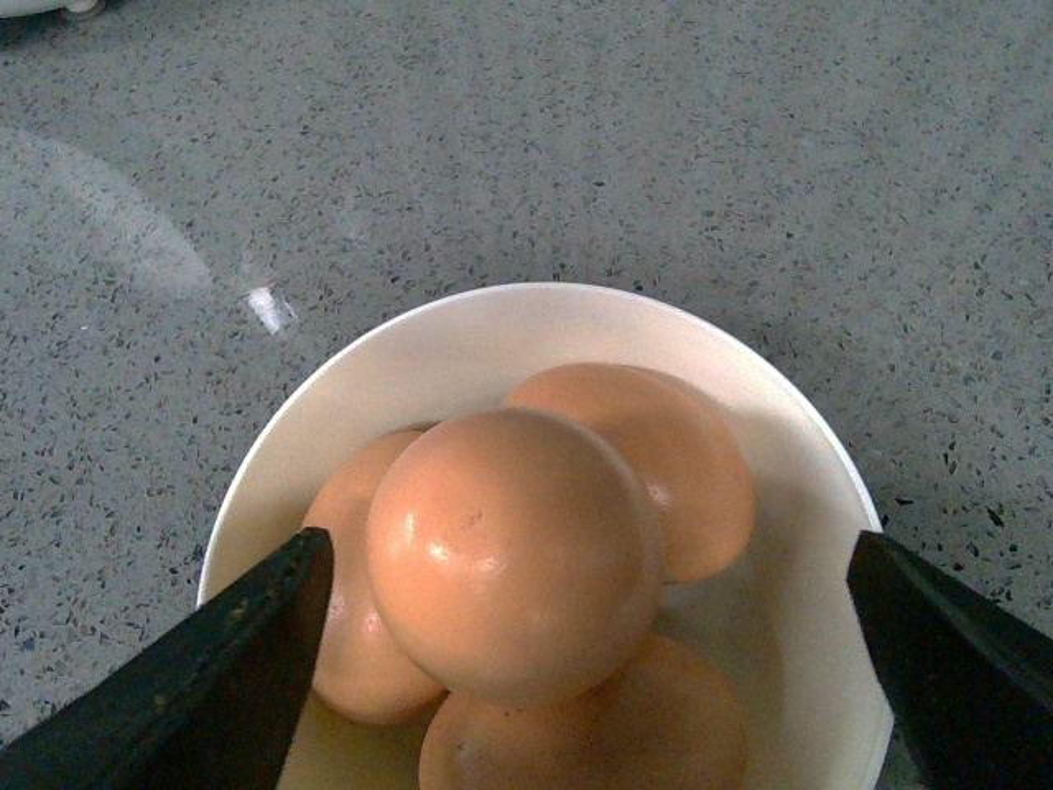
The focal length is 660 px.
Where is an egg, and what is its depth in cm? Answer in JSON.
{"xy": [514, 543], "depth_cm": 7.9}
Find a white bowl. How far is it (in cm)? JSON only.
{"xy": [514, 336], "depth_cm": 13.9}
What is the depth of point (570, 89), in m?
0.234
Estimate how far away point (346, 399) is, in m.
0.133
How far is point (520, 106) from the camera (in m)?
0.232
